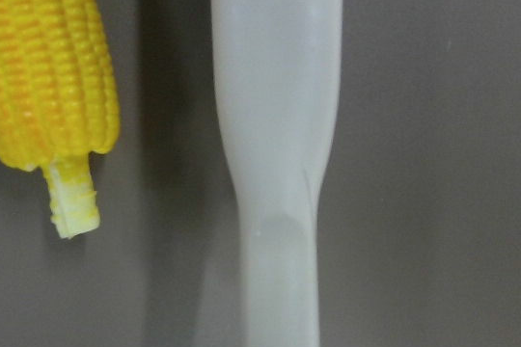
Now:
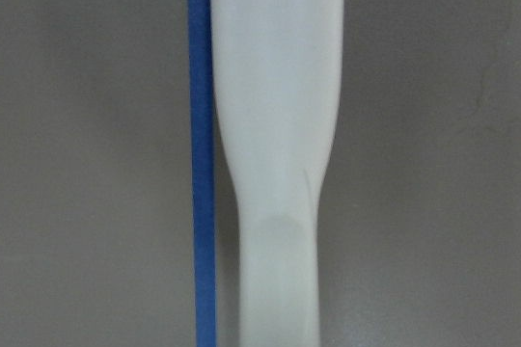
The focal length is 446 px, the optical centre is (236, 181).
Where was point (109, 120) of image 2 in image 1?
[516, 327]
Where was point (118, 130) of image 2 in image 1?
[520, 335]
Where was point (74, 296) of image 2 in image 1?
out of view
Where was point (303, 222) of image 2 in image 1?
moved
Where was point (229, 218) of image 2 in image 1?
out of view
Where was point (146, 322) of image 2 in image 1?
out of view
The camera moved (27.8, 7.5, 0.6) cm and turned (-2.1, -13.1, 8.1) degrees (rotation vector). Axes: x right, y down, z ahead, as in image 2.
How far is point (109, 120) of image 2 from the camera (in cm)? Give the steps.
In image 1: (516, 327)
Lens distortion: small
Without the rotation = (516, 327) rotated by (2.1, 13.1, -8.1) degrees = (703, 280)
Shift in x = 703 - 109 = 594 px
Pixels from centre = 703 - 236 = 467 px
Depth = (focal length * move right - pixels from centre * move ahead) / shift = (446 * 27.8 - 467 * 0.6) / 594 = (12398.8 - 280.2) / 594 = 12118.6 / 594 = 20.4 cm
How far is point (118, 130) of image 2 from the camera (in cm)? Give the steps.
In image 1: (520, 335)
Lens distortion: small
Without the rotation = (520, 335) rotated by (2.1, 13.1, -8.1) degrees = (710, 289)
Shift in x = 710 - 118 = 592 px
Pixels from centre = 710 - 236 = 474 px
Depth = (focal length * move right - pixels from centre * move ahead) / shift = (446 * 27.8 - 474 * 0.6) / 592 = (12398.8 - 284.4) / 592 = 12114.4 / 592 = 20.5 cm
